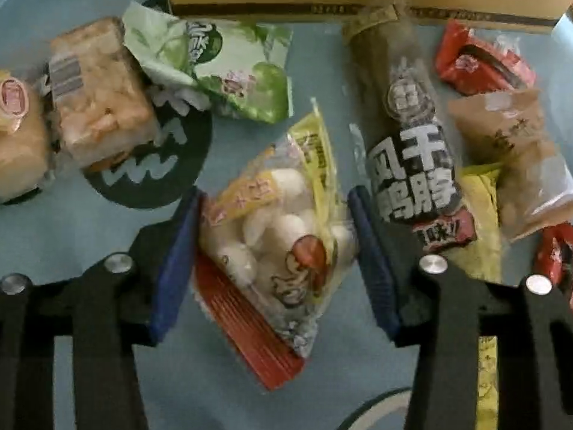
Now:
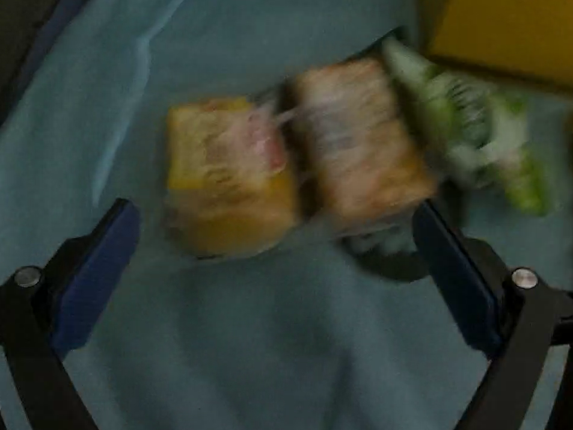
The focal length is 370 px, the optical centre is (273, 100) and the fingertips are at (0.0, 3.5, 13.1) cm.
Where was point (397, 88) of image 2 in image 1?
[131, 37]
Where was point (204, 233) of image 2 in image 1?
out of view
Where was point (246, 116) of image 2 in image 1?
[4, 79]
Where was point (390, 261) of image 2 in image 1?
[138, 189]
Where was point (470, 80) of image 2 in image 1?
[212, 19]
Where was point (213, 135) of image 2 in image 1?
out of view
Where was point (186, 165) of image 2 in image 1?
out of view
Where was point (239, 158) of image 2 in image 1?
out of view
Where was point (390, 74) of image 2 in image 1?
[124, 27]
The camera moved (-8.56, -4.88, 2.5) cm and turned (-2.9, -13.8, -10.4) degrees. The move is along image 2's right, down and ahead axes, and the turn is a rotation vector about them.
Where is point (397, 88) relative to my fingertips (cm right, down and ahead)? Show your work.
In image 1: (131, 37)
Lens distortion: too large to triangulate
Depth ≈ 17.5 cm
Right of the camera ≈ 6.1 cm
Down from the camera ≈ -0.6 cm
Offset = (right, down, depth) - fingertips = (6.1, -0.6, 17.5) - (0.0, 3.5, 13.1) = (6.1, -4.1, 4.4) cm
Is that point where the fingertips would close? no
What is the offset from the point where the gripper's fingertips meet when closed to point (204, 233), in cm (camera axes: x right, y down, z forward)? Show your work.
In image 1: out of view, so can't triangulate
Depth ≈ 13.9 cm
Right of the camera ≈ -2.7 cm
Down from the camera ≈ 5.3 cm
Offset = (right, down, depth) - fingertips = (-2.7, 5.3, 13.9) - (0.0, 3.5, 13.1) = (-2.7, 1.8, 0.8) cm
Is that point where the fingertips would close? no
